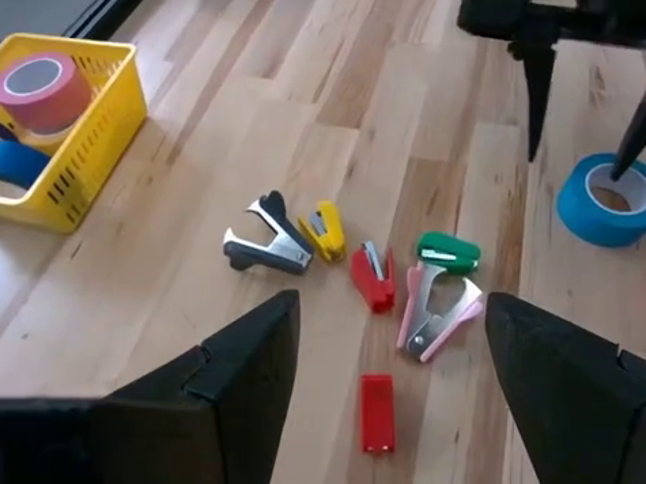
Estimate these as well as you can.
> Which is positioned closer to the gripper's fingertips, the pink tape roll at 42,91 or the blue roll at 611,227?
the blue roll
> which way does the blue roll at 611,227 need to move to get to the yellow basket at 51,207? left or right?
left
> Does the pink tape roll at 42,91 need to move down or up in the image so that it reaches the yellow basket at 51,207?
down
